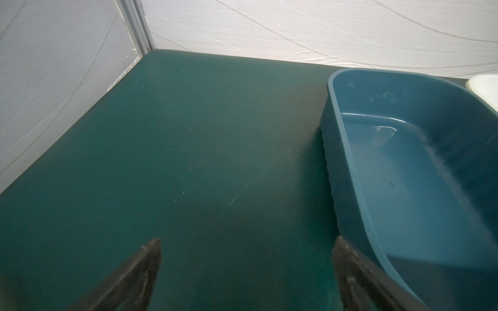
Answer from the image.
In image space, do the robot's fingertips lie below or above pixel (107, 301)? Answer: above
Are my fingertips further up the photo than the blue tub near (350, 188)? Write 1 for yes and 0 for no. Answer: 0
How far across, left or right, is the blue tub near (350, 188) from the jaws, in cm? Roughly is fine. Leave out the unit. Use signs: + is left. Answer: -8
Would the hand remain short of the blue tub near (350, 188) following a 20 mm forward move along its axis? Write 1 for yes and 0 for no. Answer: 1
